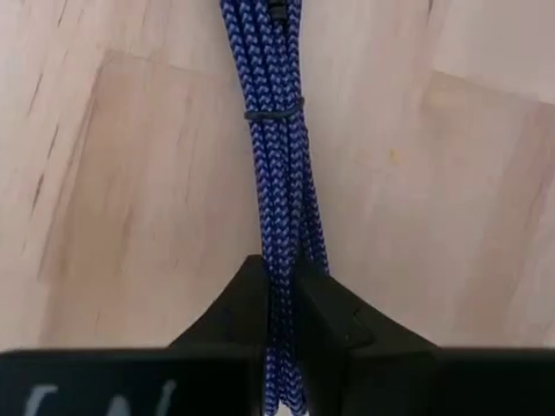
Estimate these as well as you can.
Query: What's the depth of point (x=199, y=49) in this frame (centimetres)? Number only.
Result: 9.8
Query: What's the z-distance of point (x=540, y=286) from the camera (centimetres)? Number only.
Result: 11.5
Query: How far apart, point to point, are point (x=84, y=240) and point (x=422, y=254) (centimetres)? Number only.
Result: 9.7
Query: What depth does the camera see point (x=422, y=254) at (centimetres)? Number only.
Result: 11.1
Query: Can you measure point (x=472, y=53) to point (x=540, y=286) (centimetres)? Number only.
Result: 7.0
